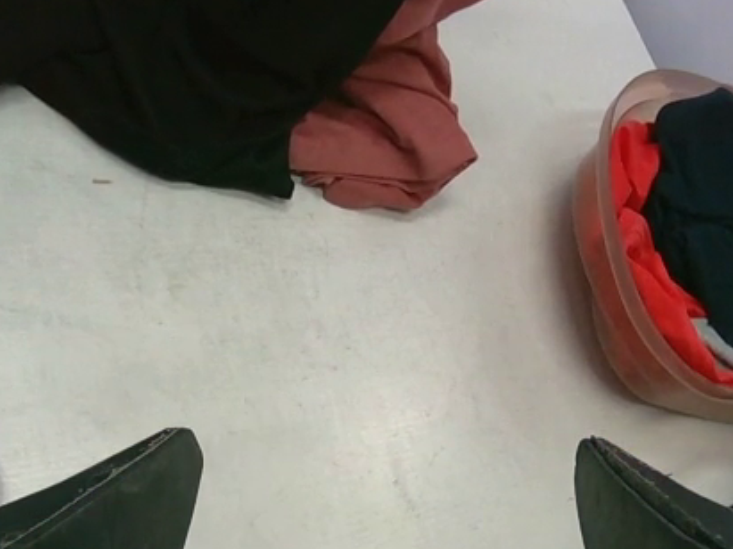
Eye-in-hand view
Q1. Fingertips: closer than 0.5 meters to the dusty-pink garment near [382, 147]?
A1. yes

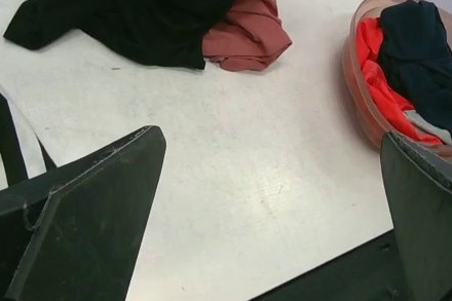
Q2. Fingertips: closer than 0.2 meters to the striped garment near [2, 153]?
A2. no

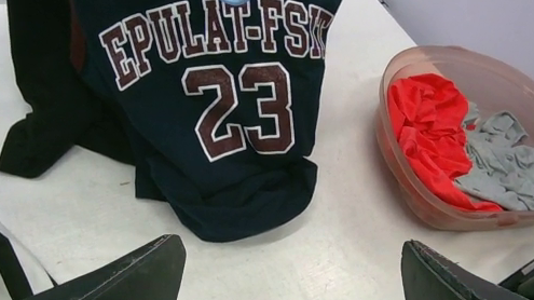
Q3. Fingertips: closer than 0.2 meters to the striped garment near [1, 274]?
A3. no

